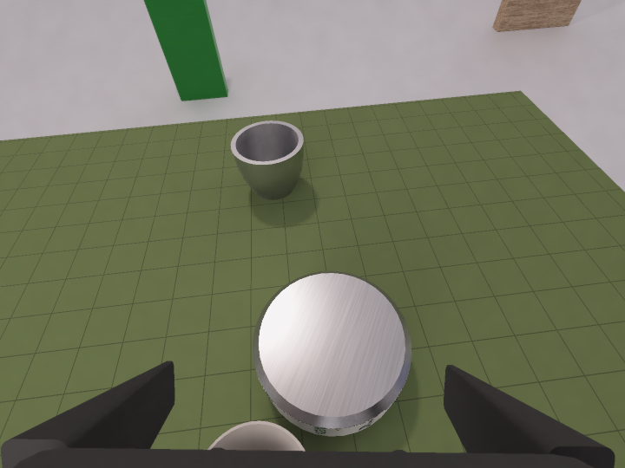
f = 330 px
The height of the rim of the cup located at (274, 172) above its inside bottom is 0.04 m.
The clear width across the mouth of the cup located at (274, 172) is 0.05 m.
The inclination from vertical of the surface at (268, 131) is 2°.
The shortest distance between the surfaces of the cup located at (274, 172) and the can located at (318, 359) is 0.09 m.
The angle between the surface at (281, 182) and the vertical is 10°.
